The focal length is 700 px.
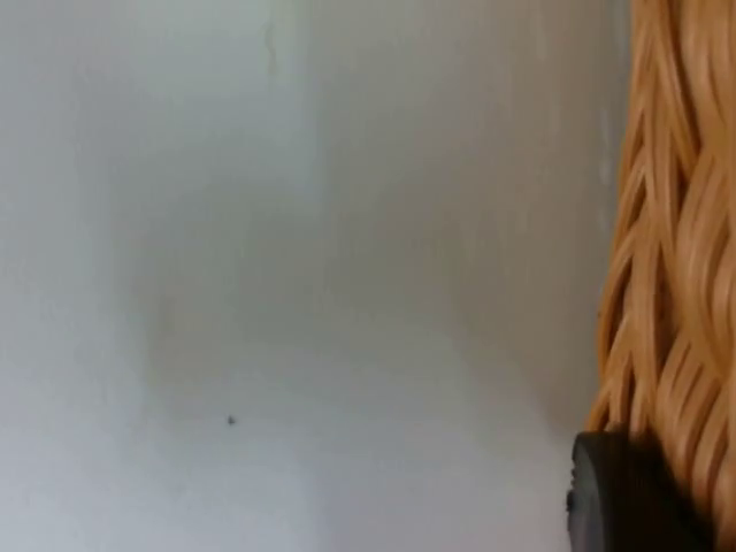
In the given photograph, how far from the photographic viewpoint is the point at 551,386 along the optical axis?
0.14 metres

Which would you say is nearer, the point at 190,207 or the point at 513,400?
the point at 190,207

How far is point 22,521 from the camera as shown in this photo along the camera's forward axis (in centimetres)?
12.0

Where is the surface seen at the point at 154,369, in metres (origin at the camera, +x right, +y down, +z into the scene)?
(-0.037, 0.014, 0.120)

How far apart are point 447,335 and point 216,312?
0.04 m

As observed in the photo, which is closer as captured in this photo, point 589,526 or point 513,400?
point 589,526

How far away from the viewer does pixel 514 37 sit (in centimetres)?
12.3

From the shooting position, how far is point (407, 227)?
126 mm

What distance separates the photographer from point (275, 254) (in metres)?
0.12

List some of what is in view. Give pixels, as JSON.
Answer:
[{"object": "weave", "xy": [666, 265]}]

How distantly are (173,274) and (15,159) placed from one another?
0.03 m

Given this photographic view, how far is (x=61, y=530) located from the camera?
0.403 feet

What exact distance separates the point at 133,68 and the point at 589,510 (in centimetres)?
9.9

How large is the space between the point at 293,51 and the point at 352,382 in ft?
0.19

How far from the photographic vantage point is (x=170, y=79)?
111 millimetres

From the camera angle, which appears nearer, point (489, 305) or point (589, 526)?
point (589, 526)

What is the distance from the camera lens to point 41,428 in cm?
11.8

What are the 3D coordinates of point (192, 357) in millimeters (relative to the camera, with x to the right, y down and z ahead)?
(-31, 12, 122)
